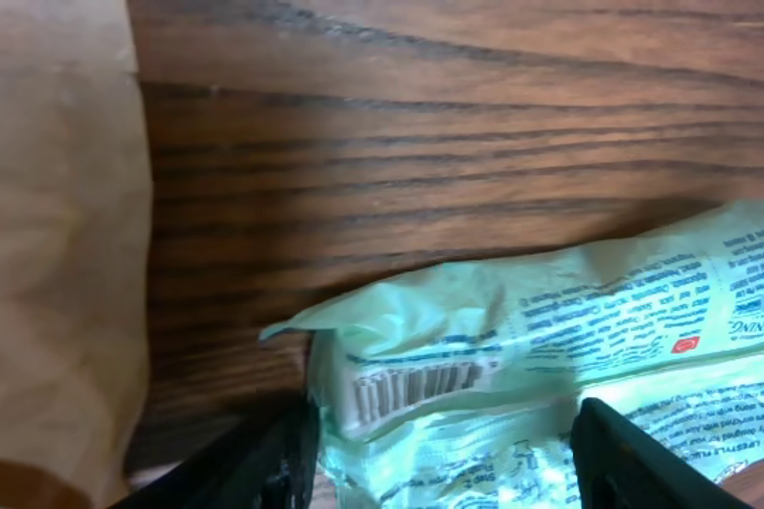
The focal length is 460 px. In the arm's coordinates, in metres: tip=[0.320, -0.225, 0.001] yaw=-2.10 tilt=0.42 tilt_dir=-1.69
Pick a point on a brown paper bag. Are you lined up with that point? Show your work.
Brown paper bag: pixel (67, 177)
Spot straight below the gripper: (433, 418)
Error right in the image ≈ -0.056 m
Error up in the image ≈ 0.051 m
Image right, in the arm's axes = (cos(yaw), sin(yaw)) = (cos(-2.10), sin(-2.10)) = (-0.505, -0.863)
Image up, in the arm's axes = (-sin(yaw), cos(yaw)) = (0.863, -0.505)
Move = error right × image right + error up × image up = -0.056 × (-0.505, -0.863) + 0.051 × (0.863, -0.505) = (0.072, 0.023) m
Target = tip + move = (0.320, -0.225) + (0.072, 0.023) = (0.392, -0.202) m
Length of the move = √(0.072² + 0.023²) = 0.076 m
Lined up (within 0.02 m)? 0.076 ≥ 0.02, so no
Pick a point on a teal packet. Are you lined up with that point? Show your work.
Teal packet: pixel (655, 323)
Spot straight below the gripper: (433, 418)
Error right in the image ≈ 0.043 m
Error up in the image ≈ 0.021 m
Image right, in the arm's axes = (cos(yaw), sin(yaw)) = (cos(-2.10), sin(-2.10)) = (-0.505, -0.863)
Image up, in the arm's axes = (-sin(yaw), cos(yaw)) = (0.863, -0.505)
Move = error right × image right + error up × image up = 0.043 × (-0.505, -0.863) + 0.021 × (0.863, -0.505) = (-0.004, -0.048) m
Target = tip + move = (0.320, -0.225) + (-0.004, -0.048) = (0.316, -0.273) m
Length of the move = √((-0.004)² + (-0.048)²) = 0.048 m
Lined up (within 0.02 m)? 0.048 ≥ 0.02, so no
